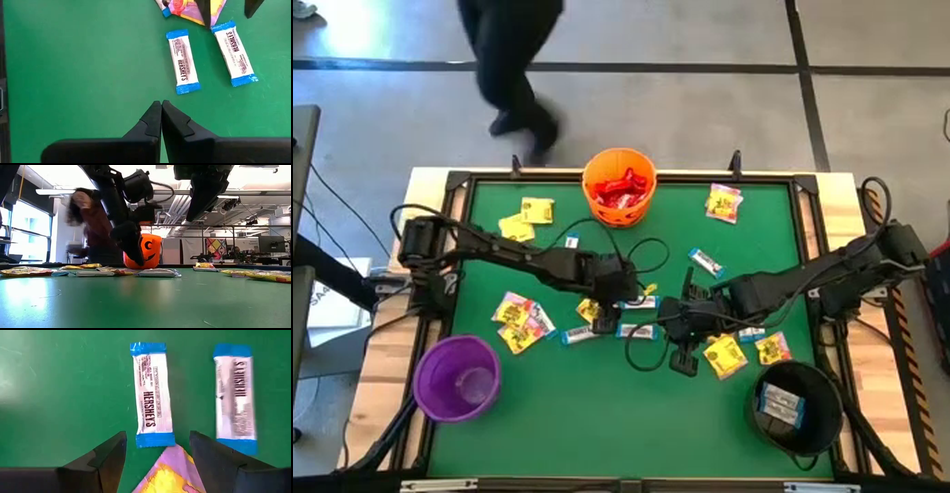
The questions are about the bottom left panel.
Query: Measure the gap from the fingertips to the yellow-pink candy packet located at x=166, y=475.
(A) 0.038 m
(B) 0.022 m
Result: A
